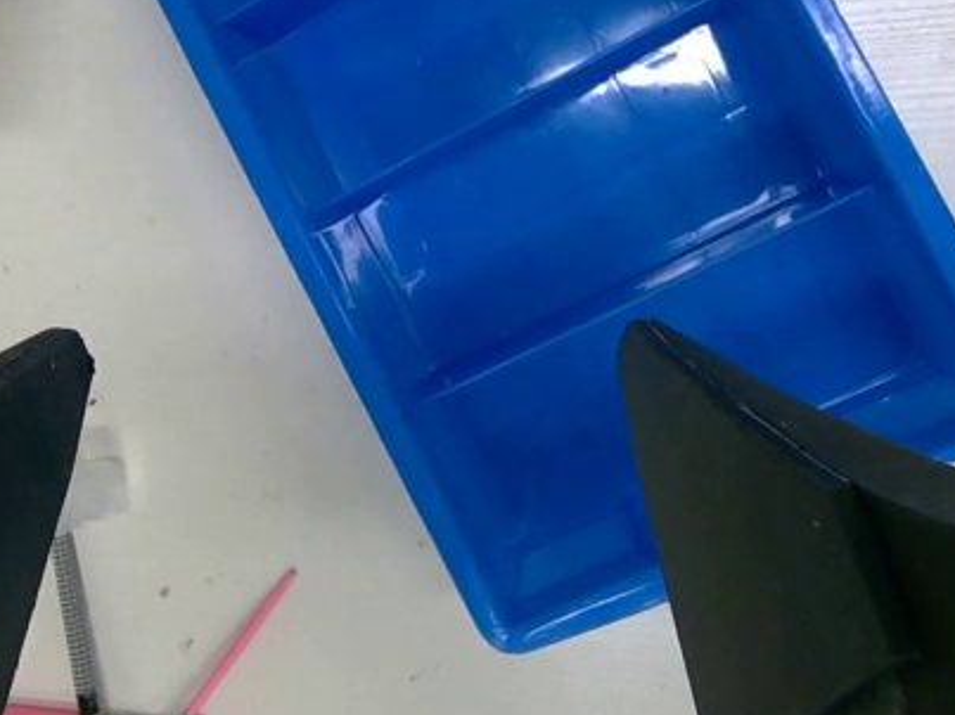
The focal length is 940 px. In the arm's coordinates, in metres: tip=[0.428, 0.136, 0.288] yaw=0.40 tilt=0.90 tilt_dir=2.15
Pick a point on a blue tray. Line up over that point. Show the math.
Blue tray: pixel (546, 93)
Where the gripper would land: (505, 269)
Gap right in the picture: about 0.020 m
Gap up in the picture: about 0.068 m
Picture right, in the arm's axes = (cos(yaw), sin(yaw)) = (cos(0.40), sin(0.40)) = (0.921, 0.389)
Picture up, in the arm's axes = (-sin(yaw), cos(yaw)) = (-0.389, 0.921)
Move = gap right * picture right + gap up * picture up = 0.020 * (0.921, 0.389) + 0.068 * (-0.389, 0.921) = (-0.008, 0.070) m
Target = tip + move = (0.428, 0.136) + (-0.008, 0.070) = (0.420, 0.206) m
Distance to move = sqrt((-0.008)^2 + 0.070^2) = 0.070 m
Lined up before the move (within 0.02 m)? 0.070 >= 0.02, so no
